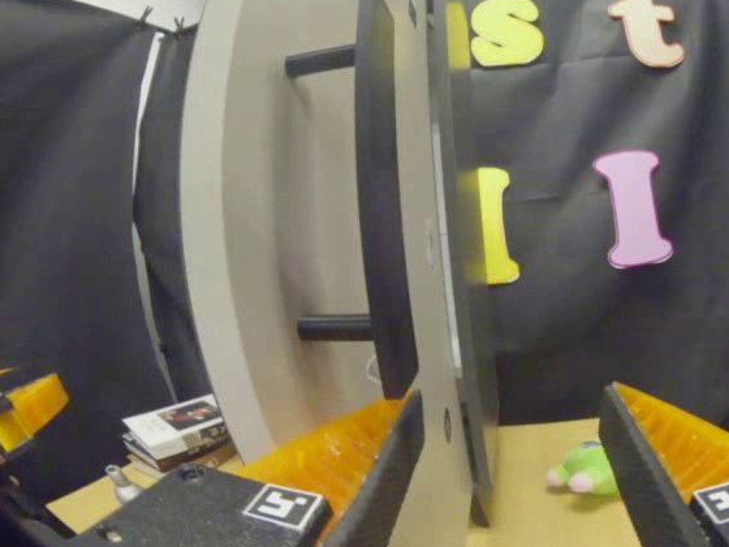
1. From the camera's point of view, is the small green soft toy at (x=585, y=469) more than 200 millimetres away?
yes
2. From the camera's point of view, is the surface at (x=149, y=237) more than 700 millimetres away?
yes
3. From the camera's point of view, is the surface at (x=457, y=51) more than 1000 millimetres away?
no
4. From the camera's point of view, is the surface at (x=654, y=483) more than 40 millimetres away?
yes
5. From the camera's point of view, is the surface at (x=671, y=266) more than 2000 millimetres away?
no
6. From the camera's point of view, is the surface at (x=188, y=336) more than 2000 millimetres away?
no
